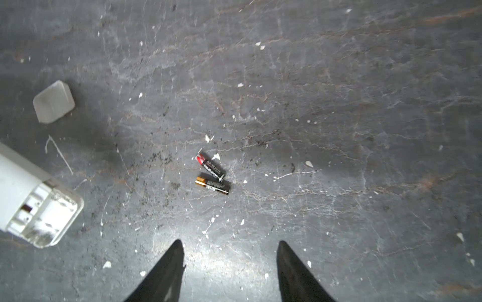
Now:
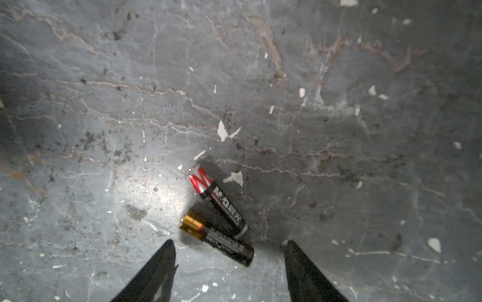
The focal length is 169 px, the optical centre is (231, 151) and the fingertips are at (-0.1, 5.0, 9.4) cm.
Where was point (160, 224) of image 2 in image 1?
[186, 188]
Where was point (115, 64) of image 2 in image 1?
[164, 124]
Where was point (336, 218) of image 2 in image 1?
[263, 163]
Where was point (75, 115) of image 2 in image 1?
[148, 147]
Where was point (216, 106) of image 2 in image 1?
[203, 130]
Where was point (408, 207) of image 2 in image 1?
[290, 149]
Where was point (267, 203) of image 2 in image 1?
[232, 164]
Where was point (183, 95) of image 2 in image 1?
[190, 129]
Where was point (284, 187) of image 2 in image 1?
[237, 155]
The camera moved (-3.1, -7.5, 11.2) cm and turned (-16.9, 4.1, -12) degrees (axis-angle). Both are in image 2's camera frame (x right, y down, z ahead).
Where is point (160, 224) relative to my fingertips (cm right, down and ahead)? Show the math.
In image 1: (186, 188)
Lens distortion: small
Corrected for the turn = (186, 188) rotated by (16.9, -4.1, 12) degrees = (172, 127)
Parallax in y = 127 - 224 = -97 px
Pixels from centre = 127 - 151 = -24 px
Depth = (focal length * move down - pixels from centre * move ahead) / parallax = (169 * (-7.5) - (-24) * 11.2) / (-97) = (-1267.5 - (-268.8)) / (-97) = -998.7 / (-97) = 10.3 cm
Right of the camera ~ -4.4 cm
Down from the camera ~ 4.2 cm
Offset = (right, down, depth) - fingertips = (-4.4, 4.2, 10.3) - (-0.1, 5.0, 9.4) = (-4.3, -0.8, 0.9) cm
Would the fingertips close on that exact spot? maybe
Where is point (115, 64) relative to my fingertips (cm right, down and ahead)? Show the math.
In image 1: (164, 124)
Lens distortion: small
Corrected for the turn = (164, 124) rotated by (16.9, -4.1, 12) degrees = (155, 50)
Parallax in x = 155 - 115 = 40 px
Pixels from centre = 155 - 231 = -76 px
Depth = (focal length * move right - pixels from centre * move ahead) / parallax = (169 * (-3.1) - (-76) * 11.2) / 40 = (-523.9 - (-851.2)) / 40 = 327.3 / 40 = 8.2 cm
Right of the camera ~ -5.6 cm
Down from the camera ~ -4.0 cm
Offset = (right, down, depth) - fingertips = (-5.6, -4.0, 8.2) - (-0.1, 5.0, 9.4) = (-5.5, -9.0, -1.2) cm
Would the fingertips close on that exact spot? no
